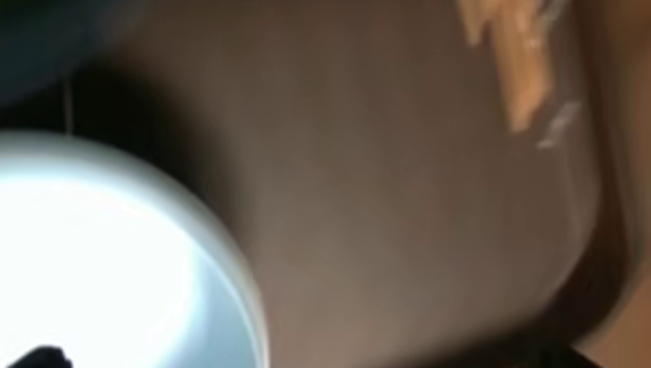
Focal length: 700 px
- What is the distance between the camera and point x=528, y=284?
- Approximately 248 mm
- distance camera point x=396, y=306
- Approximately 239 mm
- Next: point x=422, y=280 or point x=174, y=323, which is closer to the camera?
- Point x=174, y=323
- i need the depth for point x=61, y=7
- Approximately 165 mm
- Is point x=223, y=174 nearer than 100 mm to the camera or not? (Y/N)
- N
- What is the depth value of point x=626, y=31?
- Approximately 232 mm
- Now find how far point x=422, y=280 is from point x=396, y=306.
- Approximately 12 mm
